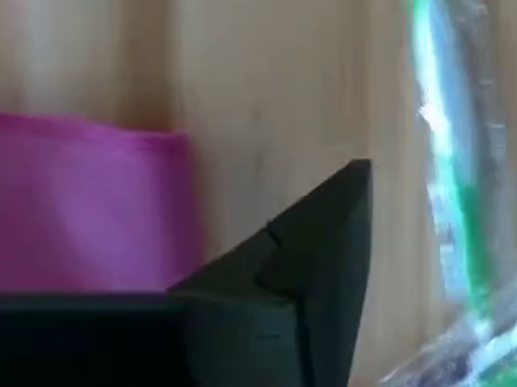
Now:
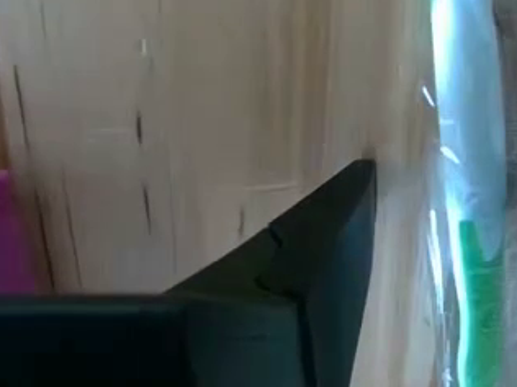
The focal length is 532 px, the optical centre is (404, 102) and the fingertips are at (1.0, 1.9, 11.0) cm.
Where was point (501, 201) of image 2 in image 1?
[476, 154]
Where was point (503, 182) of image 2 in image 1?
[476, 143]
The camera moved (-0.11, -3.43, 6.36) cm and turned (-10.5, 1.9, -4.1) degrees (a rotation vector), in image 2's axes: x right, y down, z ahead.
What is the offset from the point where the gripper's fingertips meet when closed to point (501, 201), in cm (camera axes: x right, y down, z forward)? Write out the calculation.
Same point in image 1: (476, 154)
Lens distortion: small
Corrected for the turn = (476, 154) rotated by (10.5, -1.9, 4.1) degrees = (458, 61)
Disparity in y = 61 - 201 = -140 px
Pixels from centre = 61 - 102 = -41 px
Depth = (focal length * move down - pixels from centre * move ahead) / disparity = (532 * (-3.43) - (-41) * 6.36) / (-140) = (-1824.76 - (-260.76)) / (-140) = -1564 / (-140) = 11.2 cm
Right of the camera = (x - centre x) * depth / focal length = (501 - 404) * 11.2 / 532 = 2.0 cm
Down from the camera = (y - centre y) * depth / focal length = (201 - 102) * 11.2 / 532 = 2.1 cm
From the fingertips = (right, down, depth) - fingertips = (2.0, 2.1, 11.2) - (1.0, 1.9, 11.0) = (1.0, 0.2, 0.2) cm
Would the fingertips close on that exact spot? yes
